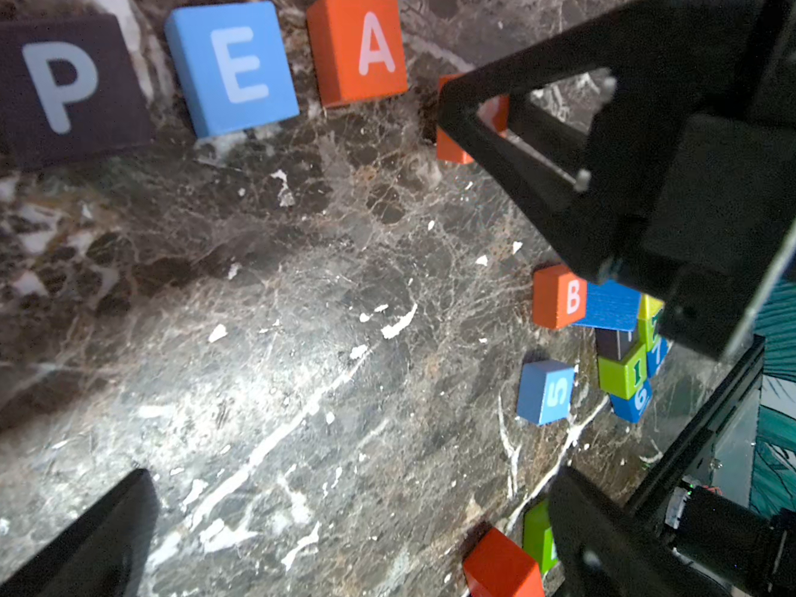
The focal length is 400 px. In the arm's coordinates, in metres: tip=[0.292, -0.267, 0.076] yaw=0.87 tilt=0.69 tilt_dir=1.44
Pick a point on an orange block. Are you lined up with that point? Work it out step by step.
Orange block: pixel (355, 22)
Going straight down, the gripper lands at: (257, 394)
Error right in the picture ≈ 0.030 m
Error up in the picture ≈ 0.118 m
Picture right, in the arm's axes = (cos(yaw), sin(yaw)) = (cos(0.87), sin(0.87)) = (0.645, 0.764)
Picture up, in the arm's axes = (-sin(yaw), cos(yaw)) = (-0.764, 0.645)
Move = error right · picture right + error up · picture up = 0.030 · (0.645, 0.764) + 0.118 · (-0.764, 0.645) = (-0.071, 0.099) m
Target = tip + move = (0.292, -0.267) + (-0.071, 0.099) = (0.221, -0.168) m
Length of the move = √((-0.071)² + 0.099²) = 0.122 m
Lined up (within 0.02 m)? 0.122 ≥ 0.02, so no
